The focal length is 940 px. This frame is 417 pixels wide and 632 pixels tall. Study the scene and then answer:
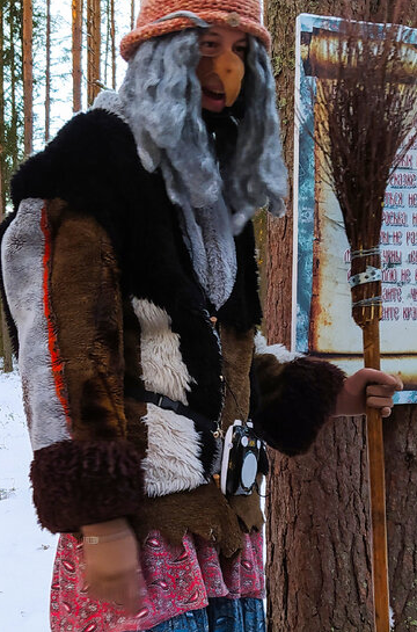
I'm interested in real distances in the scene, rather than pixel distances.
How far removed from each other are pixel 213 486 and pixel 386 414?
0.62 metres

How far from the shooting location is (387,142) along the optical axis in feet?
7.13

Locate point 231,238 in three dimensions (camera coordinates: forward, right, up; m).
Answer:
(2.07, 0.05, 0.16)

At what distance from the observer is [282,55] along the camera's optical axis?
9.75ft

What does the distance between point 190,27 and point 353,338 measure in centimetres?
121

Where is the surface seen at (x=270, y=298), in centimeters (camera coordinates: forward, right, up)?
(300, 20, 5)

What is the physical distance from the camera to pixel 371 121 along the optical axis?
2.16 m

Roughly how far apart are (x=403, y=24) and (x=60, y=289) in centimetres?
159

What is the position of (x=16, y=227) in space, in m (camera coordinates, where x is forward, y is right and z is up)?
(1.79, -0.35, 0.16)

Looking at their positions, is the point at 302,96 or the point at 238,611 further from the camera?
the point at 302,96

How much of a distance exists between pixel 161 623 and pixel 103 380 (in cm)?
49

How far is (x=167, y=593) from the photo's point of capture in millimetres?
1774

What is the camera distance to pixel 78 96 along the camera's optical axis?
16542mm

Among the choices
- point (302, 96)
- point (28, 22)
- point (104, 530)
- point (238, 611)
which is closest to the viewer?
point (104, 530)

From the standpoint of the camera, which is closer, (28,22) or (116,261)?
(116,261)

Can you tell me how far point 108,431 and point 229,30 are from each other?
83 centimetres

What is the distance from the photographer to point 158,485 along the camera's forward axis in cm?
179

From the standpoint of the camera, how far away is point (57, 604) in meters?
1.84

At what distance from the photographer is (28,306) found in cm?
177

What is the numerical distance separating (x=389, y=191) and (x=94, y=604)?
1570 mm

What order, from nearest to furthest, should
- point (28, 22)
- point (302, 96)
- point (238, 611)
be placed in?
point (238, 611), point (302, 96), point (28, 22)

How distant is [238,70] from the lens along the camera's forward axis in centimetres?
195

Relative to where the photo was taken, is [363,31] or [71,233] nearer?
[71,233]
